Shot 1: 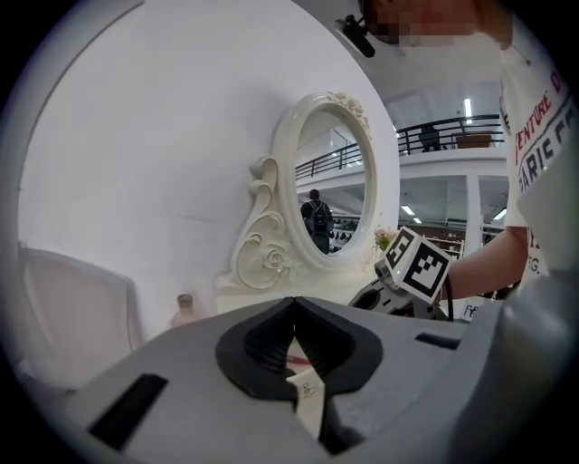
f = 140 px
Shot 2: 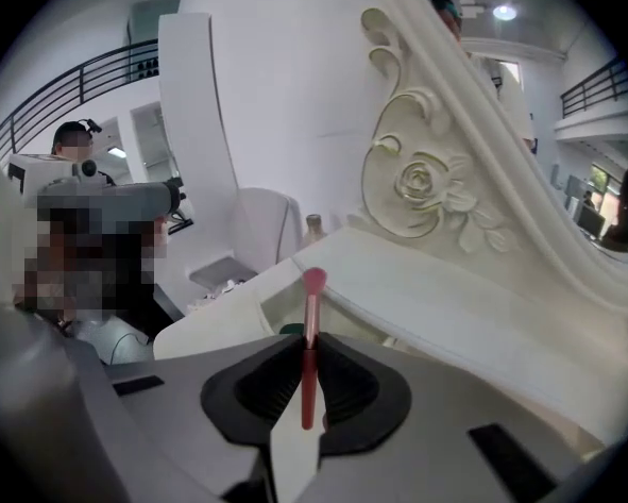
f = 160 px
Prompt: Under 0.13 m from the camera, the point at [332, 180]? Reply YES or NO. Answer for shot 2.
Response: NO.

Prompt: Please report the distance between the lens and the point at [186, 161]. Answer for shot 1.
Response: The camera sees the point at [186, 161] at a depth of 0.236 m.

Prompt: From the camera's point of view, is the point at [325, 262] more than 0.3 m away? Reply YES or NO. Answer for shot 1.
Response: YES.

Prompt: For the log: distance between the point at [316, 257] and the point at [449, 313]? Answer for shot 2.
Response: The straight-line distance between the point at [316, 257] and the point at [449, 313] is 0.172 m.

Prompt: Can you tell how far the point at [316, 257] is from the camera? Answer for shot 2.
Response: The scene depth at the point at [316, 257] is 0.227 m.

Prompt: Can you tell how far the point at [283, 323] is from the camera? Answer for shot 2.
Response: The point at [283, 323] lies at roughly 0.225 m from the camera.

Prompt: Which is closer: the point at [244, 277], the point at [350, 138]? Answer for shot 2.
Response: The point at [244, 277] and the point at [350, 138] differ in depth, and the closer of them is the point at [350, 138].

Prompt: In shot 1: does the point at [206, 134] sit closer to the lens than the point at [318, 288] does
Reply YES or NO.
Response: YES.

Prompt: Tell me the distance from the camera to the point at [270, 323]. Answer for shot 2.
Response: The distance between the lens and the point at [270, 323] is 0.216 m.

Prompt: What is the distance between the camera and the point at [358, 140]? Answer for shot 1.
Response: In camera coordinates, the point at [358, 140] has a depth of 0.536 m.

